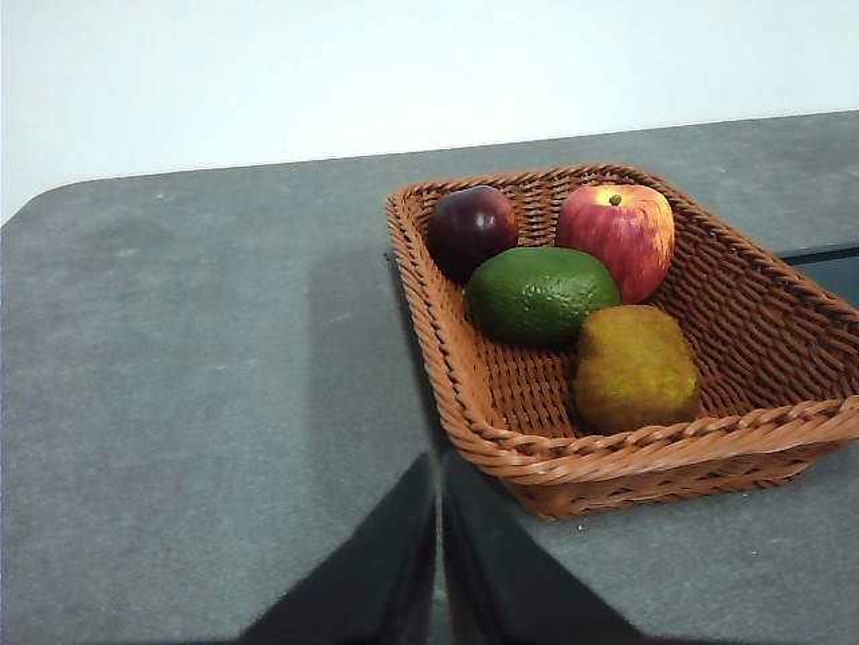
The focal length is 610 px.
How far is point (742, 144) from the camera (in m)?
0.689
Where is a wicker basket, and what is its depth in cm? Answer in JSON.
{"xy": [773, 341], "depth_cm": 30.4}
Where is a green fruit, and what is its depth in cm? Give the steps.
Location: (532, 294)
Edge pixels: (466, 295), (619, 295)
Apparent size = 619 - 466 = 153 px
True size: about 8.3 cm
Depth = focal length * true size / apparent size = 610 * 8.3 / 153 = 33.1 cm
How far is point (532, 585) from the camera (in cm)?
7.6
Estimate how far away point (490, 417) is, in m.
0.290
